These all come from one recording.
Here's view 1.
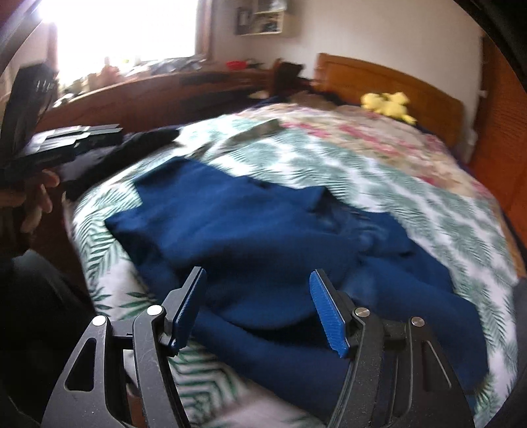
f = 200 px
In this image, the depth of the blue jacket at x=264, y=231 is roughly 0.17 m.
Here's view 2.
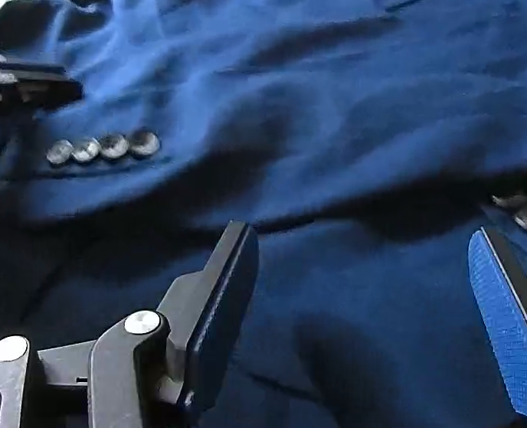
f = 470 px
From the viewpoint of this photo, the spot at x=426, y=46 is 0.22 m away.
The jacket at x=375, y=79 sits 0.21 m from the camera.
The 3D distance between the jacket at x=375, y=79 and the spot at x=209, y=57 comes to 0.09 m.
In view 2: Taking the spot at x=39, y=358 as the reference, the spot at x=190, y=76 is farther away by 0.14 m.
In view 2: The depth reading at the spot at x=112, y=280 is 0.17 m.
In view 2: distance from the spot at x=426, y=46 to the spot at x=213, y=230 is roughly 0.15 m
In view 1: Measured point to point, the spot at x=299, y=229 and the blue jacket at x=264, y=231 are 0.03 m apart.
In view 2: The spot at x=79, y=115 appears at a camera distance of 0.22 m.
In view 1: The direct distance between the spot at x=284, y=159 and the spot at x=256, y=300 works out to 0.41 m.
